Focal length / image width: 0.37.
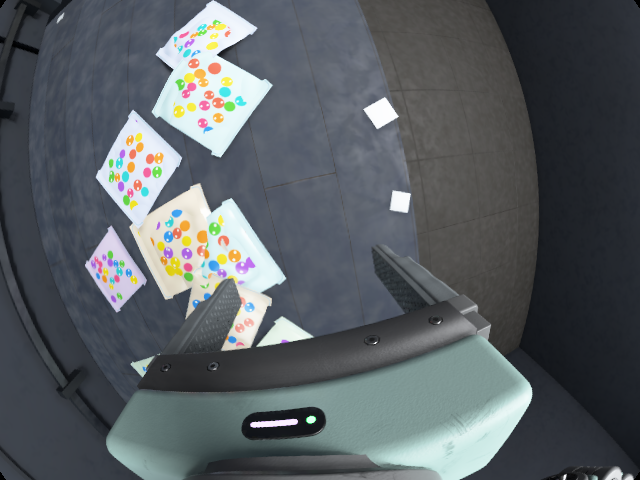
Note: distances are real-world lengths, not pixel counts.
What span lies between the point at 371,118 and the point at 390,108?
41 mm

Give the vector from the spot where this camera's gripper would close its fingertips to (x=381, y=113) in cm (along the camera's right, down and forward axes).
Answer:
(11.6, -24.1, 17.0)

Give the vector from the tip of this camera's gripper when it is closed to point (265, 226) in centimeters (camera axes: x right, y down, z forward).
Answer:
(-7.9, -5.1, 20.6)

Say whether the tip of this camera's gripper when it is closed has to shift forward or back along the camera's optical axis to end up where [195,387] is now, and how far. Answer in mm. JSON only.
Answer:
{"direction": "back", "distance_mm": 129}

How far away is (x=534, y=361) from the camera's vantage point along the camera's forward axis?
4.496 ft

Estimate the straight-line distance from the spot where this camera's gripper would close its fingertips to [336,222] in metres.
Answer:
0.224

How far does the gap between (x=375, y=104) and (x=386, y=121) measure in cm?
3.5

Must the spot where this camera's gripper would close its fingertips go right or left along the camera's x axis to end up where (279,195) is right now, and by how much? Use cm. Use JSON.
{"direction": "left", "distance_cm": 5.4}

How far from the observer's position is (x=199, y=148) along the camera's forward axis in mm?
349

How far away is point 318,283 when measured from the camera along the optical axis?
1.379 feet

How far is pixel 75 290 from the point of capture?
1.278 ft

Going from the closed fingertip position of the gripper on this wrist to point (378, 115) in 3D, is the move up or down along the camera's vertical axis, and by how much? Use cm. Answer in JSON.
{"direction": "up", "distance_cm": 23.7}

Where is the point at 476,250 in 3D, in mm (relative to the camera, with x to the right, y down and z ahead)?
(1014, 68, 1314)

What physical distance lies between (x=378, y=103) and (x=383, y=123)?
3.7 centimetres

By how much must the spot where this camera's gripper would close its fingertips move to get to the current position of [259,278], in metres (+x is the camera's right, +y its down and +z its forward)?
(-0.094, 0.039, 0.224)

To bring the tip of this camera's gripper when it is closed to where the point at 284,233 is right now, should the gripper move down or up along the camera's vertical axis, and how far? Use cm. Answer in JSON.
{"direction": "up", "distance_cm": 3.9}

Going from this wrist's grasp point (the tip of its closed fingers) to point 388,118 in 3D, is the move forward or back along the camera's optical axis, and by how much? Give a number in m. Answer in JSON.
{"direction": "forward", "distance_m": 0.172}

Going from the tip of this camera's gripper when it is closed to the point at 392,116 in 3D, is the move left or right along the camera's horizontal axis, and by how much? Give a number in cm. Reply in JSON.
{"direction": "right", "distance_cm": 13.5}

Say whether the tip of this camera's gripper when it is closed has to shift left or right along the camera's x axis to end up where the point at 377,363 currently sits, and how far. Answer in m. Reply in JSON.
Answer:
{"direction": "right", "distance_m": 0.027}

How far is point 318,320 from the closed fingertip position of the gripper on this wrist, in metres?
0.285
